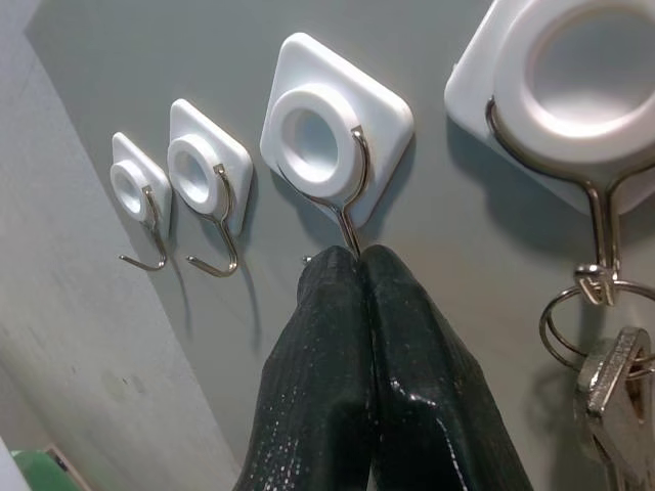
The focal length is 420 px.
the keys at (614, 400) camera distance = 0.081m.
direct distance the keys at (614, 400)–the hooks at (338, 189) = 0.075m.
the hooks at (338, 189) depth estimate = 0.112m.
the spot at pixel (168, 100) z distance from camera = 0.165m.
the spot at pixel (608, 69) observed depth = 0.066m.
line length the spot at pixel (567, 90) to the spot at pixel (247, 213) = 0.115m.
